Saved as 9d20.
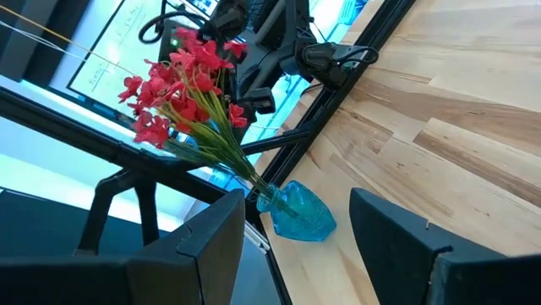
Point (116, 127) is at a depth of 2.867 meters.
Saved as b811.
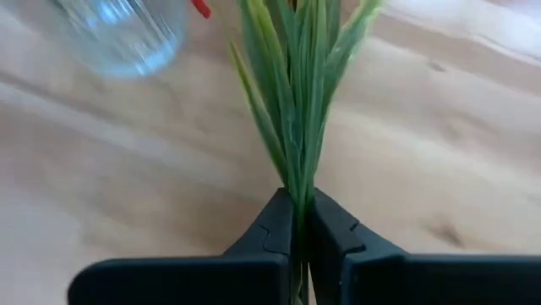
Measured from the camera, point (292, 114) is 0.090 meters away.
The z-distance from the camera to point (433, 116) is 0.142 meters.
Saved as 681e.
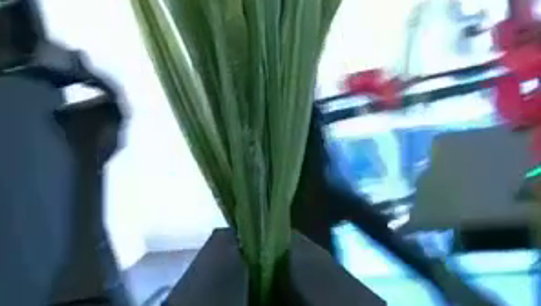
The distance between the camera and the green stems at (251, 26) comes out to 0.092 meters.
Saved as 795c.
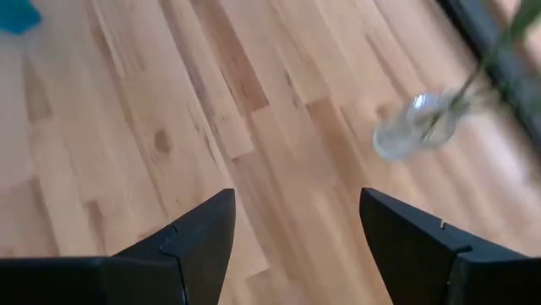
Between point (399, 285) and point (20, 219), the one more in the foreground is point (399, 285).
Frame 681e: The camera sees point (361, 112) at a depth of 2.906 meters.
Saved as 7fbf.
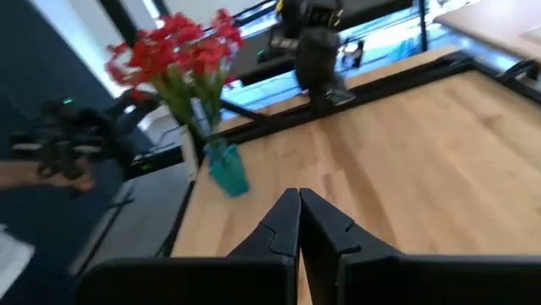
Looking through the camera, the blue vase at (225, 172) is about 0.547 meters away.
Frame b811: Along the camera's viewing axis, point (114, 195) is 0.130 meters out.
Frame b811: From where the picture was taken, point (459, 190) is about 0.138 meters away.
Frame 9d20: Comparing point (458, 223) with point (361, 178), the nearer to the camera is point (458, 223).
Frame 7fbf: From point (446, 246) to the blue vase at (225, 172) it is 0.384 meters.
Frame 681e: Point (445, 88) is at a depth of 2.867 meters.
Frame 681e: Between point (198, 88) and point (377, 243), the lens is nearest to point (198, 88).
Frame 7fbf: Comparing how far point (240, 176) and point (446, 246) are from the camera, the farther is point (240, 176).
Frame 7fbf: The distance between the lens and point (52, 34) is 2.222 meters.
